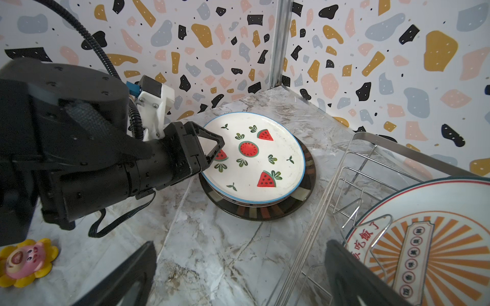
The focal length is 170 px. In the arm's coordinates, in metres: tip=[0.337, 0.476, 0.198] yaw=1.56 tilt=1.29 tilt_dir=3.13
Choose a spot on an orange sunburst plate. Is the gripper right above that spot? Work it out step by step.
Orange sunburst plate: pixel (437, 252)
Where the gripper would land: (239, 303)
Offset right in the image ≈ 0.184 m
Offset up in the image ≈ 0.019 m
Image right, in the arm's axes = (cos(yaw), sin(yaw)) = (cos(1.56), sin(1.56)) = (0.011, 1.000)
Image up, in the arm's axes = (-sin(yaw), cos(yaw)) = (-1.000, 0.011)
Move = offset right * image right + offset up * image up = 0.184 * (0.011, 1.000) + 0.019 * (-1.000, 0.011) = (-0.017, 0.184) m
New position = tip + move = (0.337, 0.476) + (-0.017, 0.184) = (0.320, 0.660) m
Distance to move = sqrt((-0.017)^2 + 0.184^2) = 0.185 m
Lined up (within 0.02 m)? 0.185 >= 0.02, so no
